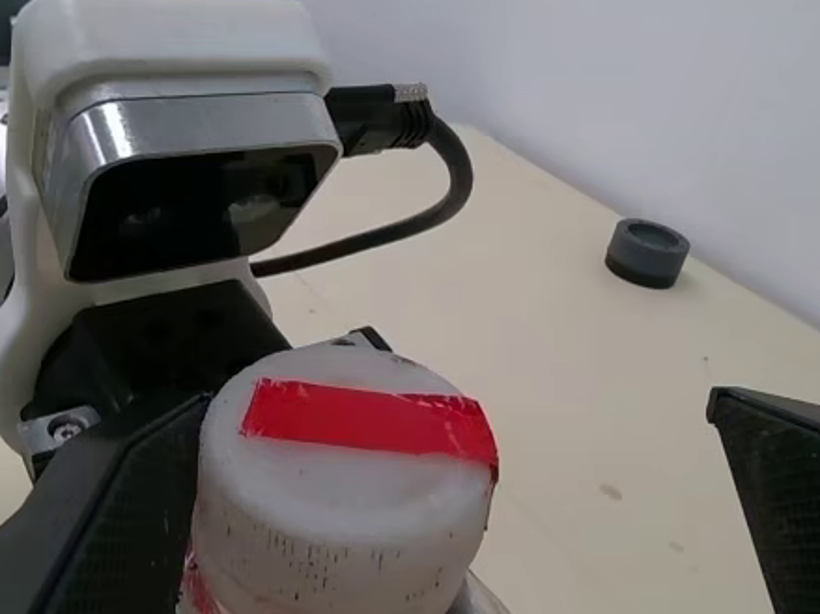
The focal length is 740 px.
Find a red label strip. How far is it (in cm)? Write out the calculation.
Location: (294, 411)
Edges: (253, 399), (493, 439)
Size in pixels = √((493 − 253)² + (439 − 399)²) = 243 px
True size ≈ 3.3 cm
Distance from the camera = focal length × true size / size in pixels = 740 × 3.3 / 243 = 10.0 cm
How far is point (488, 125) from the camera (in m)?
0.83
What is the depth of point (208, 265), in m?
0.15
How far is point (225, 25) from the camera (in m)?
0.11
